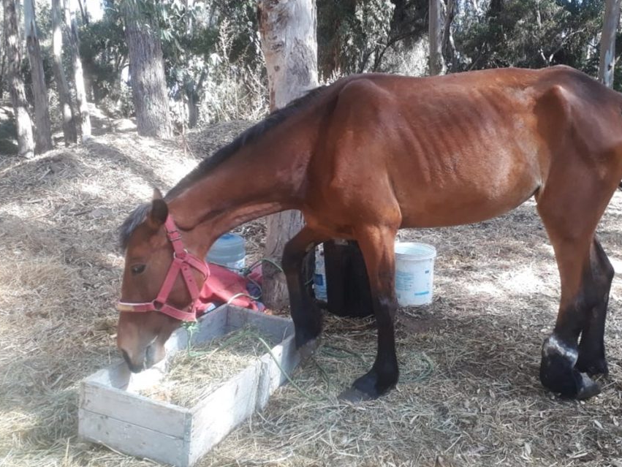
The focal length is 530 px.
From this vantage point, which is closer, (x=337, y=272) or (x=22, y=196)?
(x=337, y=272)

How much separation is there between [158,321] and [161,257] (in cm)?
30

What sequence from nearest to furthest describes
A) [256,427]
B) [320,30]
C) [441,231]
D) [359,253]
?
[256,427], [359,253], [441,231], [320,30]

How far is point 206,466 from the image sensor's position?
222 cm

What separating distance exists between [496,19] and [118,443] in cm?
1813

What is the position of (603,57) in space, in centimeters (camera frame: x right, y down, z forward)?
(590, -355, 1057)

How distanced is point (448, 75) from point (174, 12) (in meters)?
7.60

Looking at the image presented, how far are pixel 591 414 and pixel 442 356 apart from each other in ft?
2.83

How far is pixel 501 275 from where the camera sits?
469 cm

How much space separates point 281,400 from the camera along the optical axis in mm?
2741

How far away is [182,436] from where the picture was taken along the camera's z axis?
2.17 m

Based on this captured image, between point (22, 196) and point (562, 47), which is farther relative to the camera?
point (562, 47)

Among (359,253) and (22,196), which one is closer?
(359,253)

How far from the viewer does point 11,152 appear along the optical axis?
18.9m

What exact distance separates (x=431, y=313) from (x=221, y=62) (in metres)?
12.9

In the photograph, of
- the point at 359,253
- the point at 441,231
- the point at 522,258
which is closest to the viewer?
the point at 359,253

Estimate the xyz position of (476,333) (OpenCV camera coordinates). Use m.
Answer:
(1.11, 0.67, 3.55)

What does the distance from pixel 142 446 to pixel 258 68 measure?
1326 centimetres

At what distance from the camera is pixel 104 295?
412cm

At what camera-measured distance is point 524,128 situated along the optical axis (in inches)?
109

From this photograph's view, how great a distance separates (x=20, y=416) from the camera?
2.58 metres

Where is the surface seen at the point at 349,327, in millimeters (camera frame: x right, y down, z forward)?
(260, 634, 3613)

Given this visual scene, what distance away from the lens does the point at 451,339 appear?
3.46m
